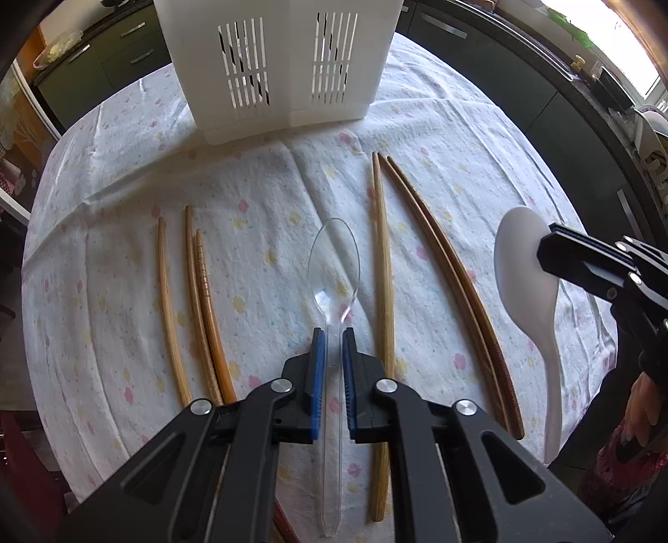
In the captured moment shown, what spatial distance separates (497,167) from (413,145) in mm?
86

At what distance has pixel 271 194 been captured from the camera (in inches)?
6.02

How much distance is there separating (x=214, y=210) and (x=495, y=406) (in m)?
0.219

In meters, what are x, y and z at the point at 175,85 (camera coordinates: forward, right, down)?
(0.193, -0.179, -0.216)

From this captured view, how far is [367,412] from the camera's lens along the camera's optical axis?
0.235 feet

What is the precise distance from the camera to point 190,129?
0.168 m

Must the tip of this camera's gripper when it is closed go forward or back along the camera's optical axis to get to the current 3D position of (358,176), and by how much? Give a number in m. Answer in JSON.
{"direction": "forward", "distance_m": 0.034}

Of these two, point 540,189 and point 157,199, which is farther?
point 540,189

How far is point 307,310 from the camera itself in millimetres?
135

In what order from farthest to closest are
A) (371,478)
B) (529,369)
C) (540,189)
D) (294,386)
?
(540,189)
(529,369)
(371,478)
(294,386)

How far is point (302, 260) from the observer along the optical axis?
5.59 inches

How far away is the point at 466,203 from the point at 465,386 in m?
0.127

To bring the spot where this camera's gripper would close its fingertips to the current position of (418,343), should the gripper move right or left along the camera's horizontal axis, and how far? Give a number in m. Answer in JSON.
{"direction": "right", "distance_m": 0.049}

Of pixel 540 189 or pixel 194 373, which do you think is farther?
pixel 540 189

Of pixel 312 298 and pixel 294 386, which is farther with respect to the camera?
pixel 312 298

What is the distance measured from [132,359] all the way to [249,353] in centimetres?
7.8

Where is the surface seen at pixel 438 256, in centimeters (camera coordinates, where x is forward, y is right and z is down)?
(15.0, 6.6, -1.1)

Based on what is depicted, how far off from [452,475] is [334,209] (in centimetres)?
14.5

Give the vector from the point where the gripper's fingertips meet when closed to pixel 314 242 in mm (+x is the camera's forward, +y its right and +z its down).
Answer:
(16, -10, -53)

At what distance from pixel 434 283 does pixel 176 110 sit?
269 mm

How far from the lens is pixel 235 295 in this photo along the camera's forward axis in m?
0.133

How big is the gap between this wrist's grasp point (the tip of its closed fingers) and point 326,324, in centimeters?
0.9

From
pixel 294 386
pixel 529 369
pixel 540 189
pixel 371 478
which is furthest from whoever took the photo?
pixel 540 189

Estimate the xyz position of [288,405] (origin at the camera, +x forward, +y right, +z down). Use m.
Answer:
(0.074, -0.014, 0.042)

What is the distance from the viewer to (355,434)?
0.067 metres

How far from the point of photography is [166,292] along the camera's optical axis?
0.127 metres

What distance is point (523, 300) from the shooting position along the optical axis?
0.268 feet
